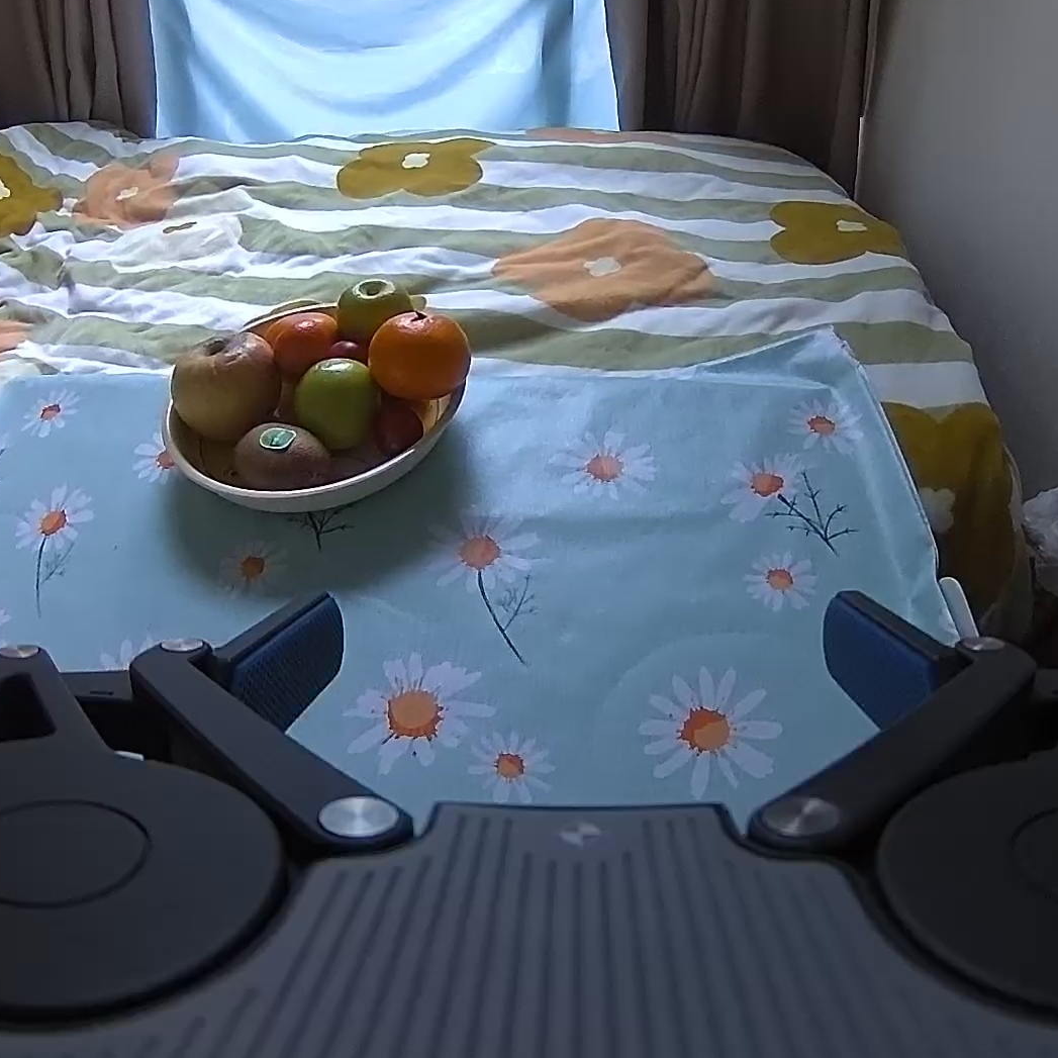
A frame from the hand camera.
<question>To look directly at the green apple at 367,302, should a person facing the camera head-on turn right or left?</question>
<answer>Right.</answer>
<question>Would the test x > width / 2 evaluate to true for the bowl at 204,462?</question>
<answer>No.</answer>
